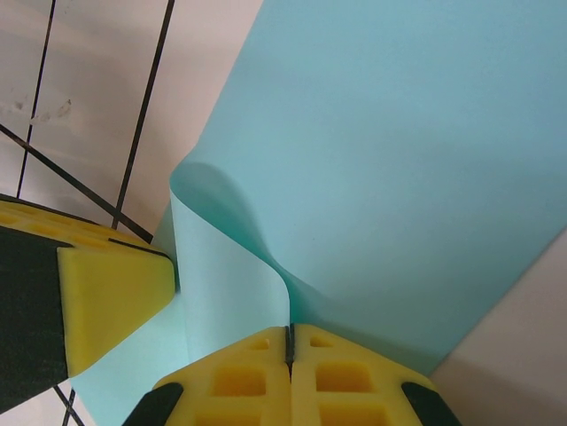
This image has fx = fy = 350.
the spot at pixel (447, 243) z distance from camera ... 7.6 centimeters
the spot at pixel (446, 396) z distance from camera ... 7.5 centimeters
the spot at pixel (123, 110) z distance from camera ... 14.5 centimeters
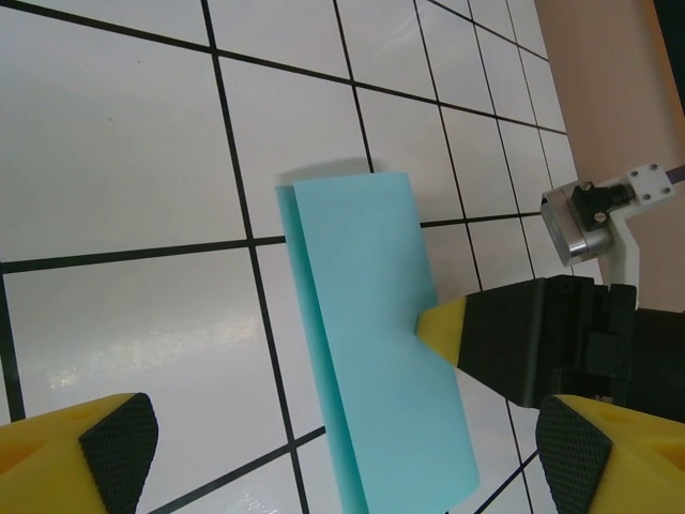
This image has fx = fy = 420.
the spot at pixel (434, 47) z distance from camera ... 36.1 centimeters
the spot at pixel (208, 310) z distance from camera ... 18.8 centimeters
the spot at pixel (639, 100) z distance from camera ... 53.5 centimeters
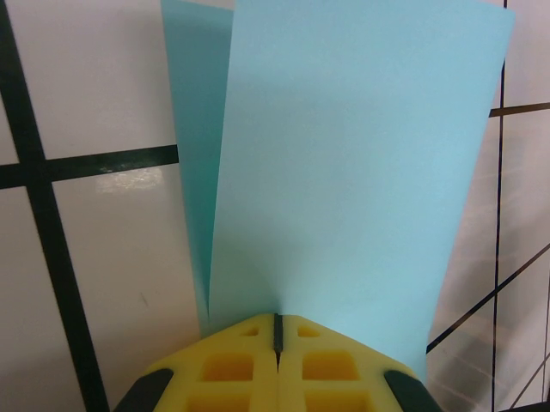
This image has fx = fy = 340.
the spot at pixel (308, 346) z distance from camera ... 7.3 centimeters
the spot at pixel (234, 110) z distance from camera ... 7.4 centimeters
the spot at pixel (226, 199) z distance from camera ... 7.9 centimeters
